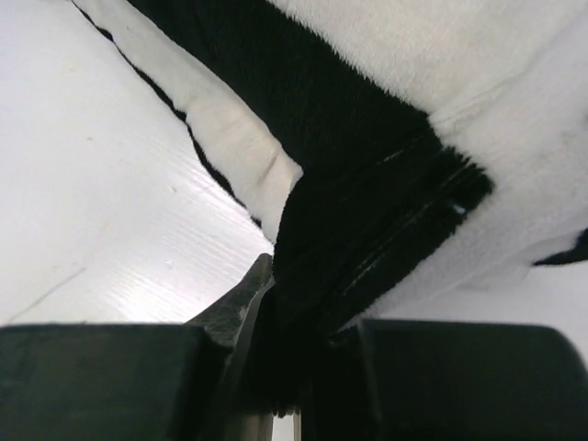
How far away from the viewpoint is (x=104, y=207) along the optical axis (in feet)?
0.988

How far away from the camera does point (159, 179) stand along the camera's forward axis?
0.991ft

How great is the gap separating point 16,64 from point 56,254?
181mm

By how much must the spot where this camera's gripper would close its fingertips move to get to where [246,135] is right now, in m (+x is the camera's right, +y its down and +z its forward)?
(-0.029, -0.077, 0.106)

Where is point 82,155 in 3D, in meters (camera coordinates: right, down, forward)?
(-0.181, -0.054, 0.309)

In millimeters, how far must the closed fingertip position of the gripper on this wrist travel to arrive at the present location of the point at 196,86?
180

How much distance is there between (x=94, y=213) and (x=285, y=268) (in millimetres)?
242

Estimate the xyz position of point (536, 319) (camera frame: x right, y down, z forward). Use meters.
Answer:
(0.184, 0.076, 0.269)

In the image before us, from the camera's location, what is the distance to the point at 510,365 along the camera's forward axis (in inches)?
1.25

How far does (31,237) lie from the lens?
30.0 centimetres

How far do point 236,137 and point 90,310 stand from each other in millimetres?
183

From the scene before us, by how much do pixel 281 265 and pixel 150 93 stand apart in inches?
10.05

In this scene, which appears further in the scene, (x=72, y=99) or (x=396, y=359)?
(x=72, y=99)

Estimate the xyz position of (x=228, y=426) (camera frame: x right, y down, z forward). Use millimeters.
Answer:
(-8, 26, 45)

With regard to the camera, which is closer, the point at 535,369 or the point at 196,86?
the point at 535,369

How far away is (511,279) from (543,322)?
38 mm

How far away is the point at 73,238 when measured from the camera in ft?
0.980

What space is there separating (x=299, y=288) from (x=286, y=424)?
0.209m

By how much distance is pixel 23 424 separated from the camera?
1.13 inches

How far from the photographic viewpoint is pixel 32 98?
32.0 cm

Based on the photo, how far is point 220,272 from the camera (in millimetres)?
288

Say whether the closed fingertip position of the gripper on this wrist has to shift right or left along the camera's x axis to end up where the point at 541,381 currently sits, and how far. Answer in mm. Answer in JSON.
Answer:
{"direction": "right", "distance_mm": 24}

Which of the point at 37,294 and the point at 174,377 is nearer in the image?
the point at 174,377

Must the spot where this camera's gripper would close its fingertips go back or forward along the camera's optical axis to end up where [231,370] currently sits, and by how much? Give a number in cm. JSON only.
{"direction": "back", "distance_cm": 10.3}

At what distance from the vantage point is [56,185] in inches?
12.05
